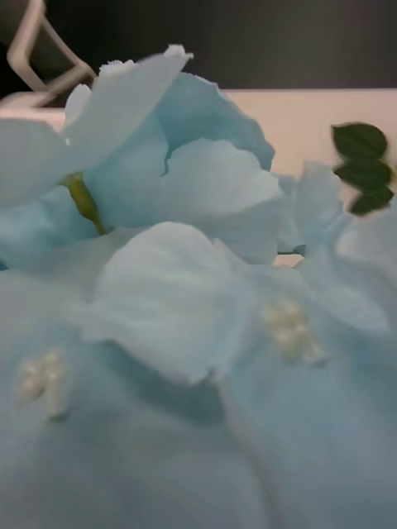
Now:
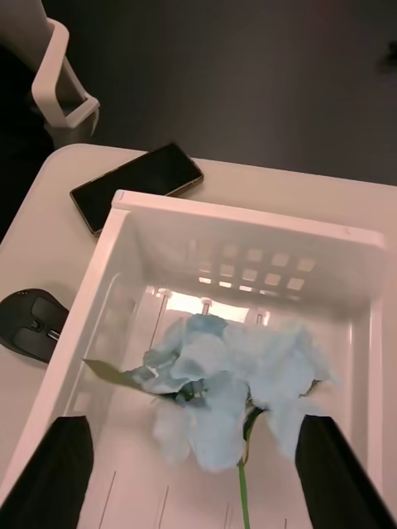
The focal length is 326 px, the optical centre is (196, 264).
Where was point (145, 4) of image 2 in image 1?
out of view
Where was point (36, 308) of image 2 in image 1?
out of view
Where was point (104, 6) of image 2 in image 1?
out of view
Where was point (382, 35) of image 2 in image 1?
out of view
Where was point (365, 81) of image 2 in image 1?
out of view
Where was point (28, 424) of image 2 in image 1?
out of view
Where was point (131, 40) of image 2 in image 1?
out of view
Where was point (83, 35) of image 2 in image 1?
out of view
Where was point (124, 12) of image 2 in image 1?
out of view
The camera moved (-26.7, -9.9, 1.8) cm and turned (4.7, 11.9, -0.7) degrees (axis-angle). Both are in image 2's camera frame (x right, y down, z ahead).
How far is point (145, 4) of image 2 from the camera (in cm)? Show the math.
Same point in image 1: out of view, so can't triangulate
Depth by eye ≈ 194.4 cm
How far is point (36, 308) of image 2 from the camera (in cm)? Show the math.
Same point in image 1: out of view, so can't triangulate
Depth by eye ≈ 33.8 cm
